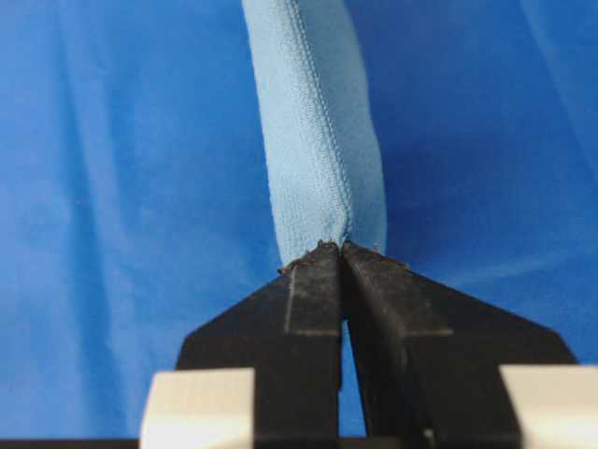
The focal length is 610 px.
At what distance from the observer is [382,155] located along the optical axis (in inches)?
13.49

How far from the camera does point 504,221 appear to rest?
324mm

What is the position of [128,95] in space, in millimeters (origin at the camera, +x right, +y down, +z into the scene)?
(-102, -84, 371)

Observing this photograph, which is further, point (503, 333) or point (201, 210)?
point (201, 210)

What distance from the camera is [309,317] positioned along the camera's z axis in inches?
3.77

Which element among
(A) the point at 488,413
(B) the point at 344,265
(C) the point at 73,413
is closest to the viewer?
(A) the point at 488,413

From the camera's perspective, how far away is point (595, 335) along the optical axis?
0.300 meters

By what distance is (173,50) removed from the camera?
0.376 meters

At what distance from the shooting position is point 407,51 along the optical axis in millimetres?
358

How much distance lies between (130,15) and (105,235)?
0.145 metres

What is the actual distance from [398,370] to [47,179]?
1.039 feet

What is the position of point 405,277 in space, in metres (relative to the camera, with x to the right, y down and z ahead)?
(0.021, 0.008, 0.117)

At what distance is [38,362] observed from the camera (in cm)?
33.2

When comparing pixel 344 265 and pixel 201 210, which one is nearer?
pixel 344 265

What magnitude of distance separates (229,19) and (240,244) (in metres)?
0.145

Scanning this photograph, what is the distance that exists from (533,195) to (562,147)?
0.032 m

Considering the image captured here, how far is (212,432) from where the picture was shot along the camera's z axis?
7.6 centimetres

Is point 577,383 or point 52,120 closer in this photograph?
point 577,383

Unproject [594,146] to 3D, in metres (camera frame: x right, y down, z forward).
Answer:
(0.162, -0.047, 0.329)

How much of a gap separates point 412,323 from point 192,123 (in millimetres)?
288

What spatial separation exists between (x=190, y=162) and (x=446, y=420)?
29.3cm

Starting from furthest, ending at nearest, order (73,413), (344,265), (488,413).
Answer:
(73,413) → (344,265) → (488,413)

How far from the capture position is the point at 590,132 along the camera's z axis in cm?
33.2
